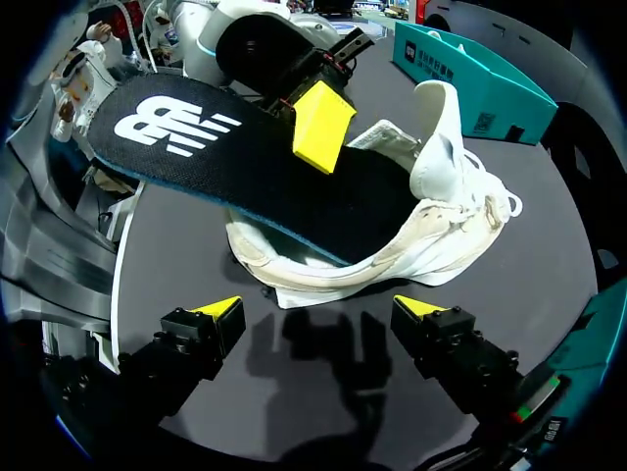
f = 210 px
the spot at pixel (326, 70) camera depth - 10.6 cm
the spot at pixel (470, 330) range from camera - 6.2 cm
distance from the spot at pixel (302, 370) to the spot at pixel (217, 367) - 12.1 cm
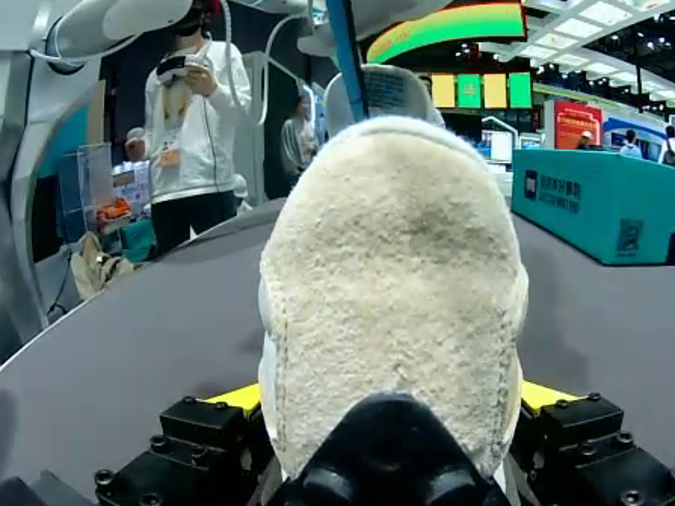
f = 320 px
the spot at pixel (144, 274) camera depth - 37.9 cm
the spot at pixel (156, 336) range from camera - 22.5 cm
distance from the spot at pixel (364, 198) to the spot at pixel (221, 358) - 16.9 cm
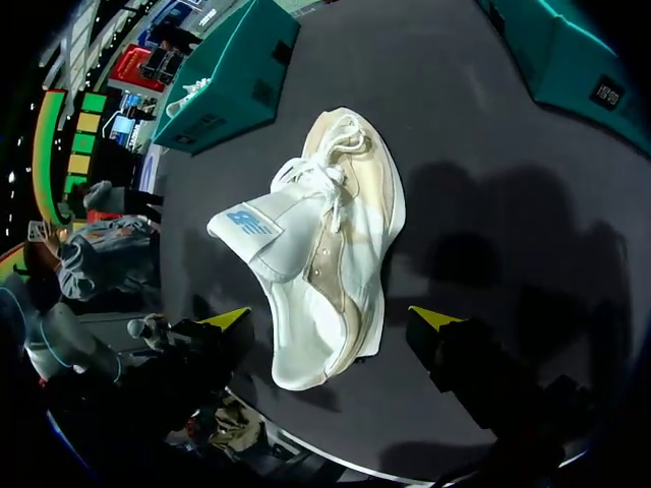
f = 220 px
the spot at pixel (380, 306) camera depth - 21.9 cm
the spot at pixel (258, 378) range from camera - 34.1 cm
distance from the spot at pixel (258, 378) to the spot at pixel (380, 306) - 31.1 cm
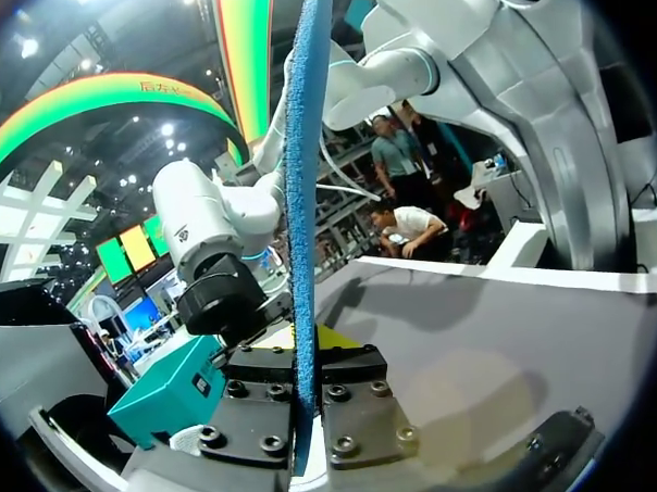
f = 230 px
the spot at pixel (431, 110) camera depth - 45.6 cm
the spot at pixel (265, 172) range from camera - 59.6 cm
distance from the spot at pixel (431, 110) to the spot at pixel (370, 167) - 222.1 cm
